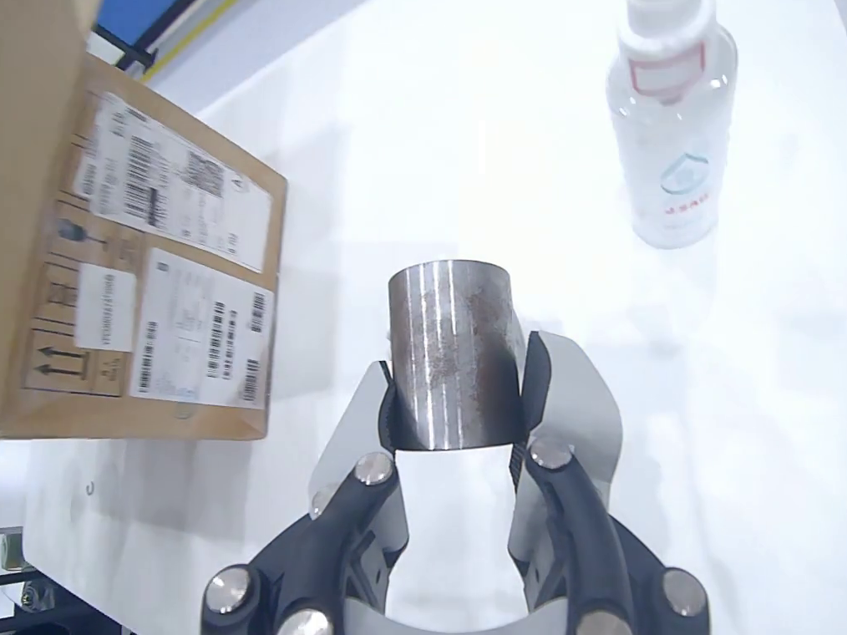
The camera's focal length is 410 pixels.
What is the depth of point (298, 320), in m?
0.330
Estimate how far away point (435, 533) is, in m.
0.244
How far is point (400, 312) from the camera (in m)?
0.108
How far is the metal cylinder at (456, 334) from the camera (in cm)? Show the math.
Real size ≈ 4.8 cm
Edge pixels: (453, 259), (462, 448)
Size in pixels = √((462 − 453)² + (448 − 259)²) = 189 px
Distance = focal length × real size ÷ size in pixels = 410 × 4.8 ÷ 189 = 10.4 cm
